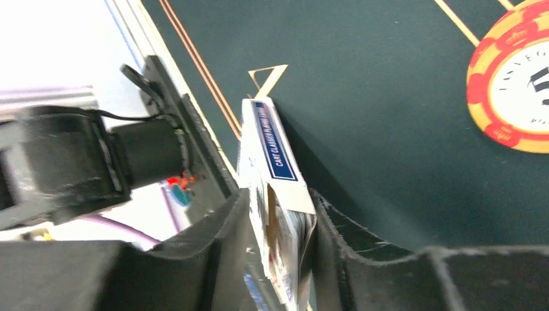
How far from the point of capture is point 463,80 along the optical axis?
0.109 meters

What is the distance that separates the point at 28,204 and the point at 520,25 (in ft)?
0.902

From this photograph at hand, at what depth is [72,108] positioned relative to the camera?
0.709 ft

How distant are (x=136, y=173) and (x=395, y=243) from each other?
215 millimetres

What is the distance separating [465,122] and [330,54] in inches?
2.87

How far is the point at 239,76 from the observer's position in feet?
0.688

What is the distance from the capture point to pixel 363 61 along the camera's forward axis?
0.449ft

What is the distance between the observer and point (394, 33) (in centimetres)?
12.3

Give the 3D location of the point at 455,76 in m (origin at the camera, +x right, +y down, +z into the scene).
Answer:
(0.070, -0.033, 0.111)

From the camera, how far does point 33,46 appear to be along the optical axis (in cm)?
42.6

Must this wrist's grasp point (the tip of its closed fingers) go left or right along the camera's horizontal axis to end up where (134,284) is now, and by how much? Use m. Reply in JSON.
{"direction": "left", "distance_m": 0.019}

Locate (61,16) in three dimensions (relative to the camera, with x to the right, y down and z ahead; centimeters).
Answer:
(-32.2, -21.0, 41.0)

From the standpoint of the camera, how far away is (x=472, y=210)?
4.68 inches

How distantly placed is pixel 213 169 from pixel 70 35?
382 millimetres

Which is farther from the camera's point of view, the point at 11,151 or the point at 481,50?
the point at 11,151

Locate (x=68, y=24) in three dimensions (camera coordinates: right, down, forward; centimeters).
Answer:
(-32.5, -20.6, 42.6)

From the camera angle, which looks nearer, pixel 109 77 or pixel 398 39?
pixel 398 39

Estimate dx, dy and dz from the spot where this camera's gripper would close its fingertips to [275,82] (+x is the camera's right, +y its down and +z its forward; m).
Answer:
(-0.001, -0.076, 0.037)

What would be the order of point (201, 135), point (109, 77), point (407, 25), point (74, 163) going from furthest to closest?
1. point (109, 77)
2. point (201, 135)
3. point (74, 163)
4. point (407, 25)

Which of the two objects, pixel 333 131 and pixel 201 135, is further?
pixel 201 135

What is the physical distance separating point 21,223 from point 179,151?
125 mm

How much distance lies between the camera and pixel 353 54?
140 mm

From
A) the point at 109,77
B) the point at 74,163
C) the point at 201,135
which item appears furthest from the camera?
the point at 109,77

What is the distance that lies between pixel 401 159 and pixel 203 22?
186 mm

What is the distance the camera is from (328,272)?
8.4 centimetres

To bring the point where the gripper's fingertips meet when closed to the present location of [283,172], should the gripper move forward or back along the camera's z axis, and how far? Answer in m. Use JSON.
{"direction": "back", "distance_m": 0.021}

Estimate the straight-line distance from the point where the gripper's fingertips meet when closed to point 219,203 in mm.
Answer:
135
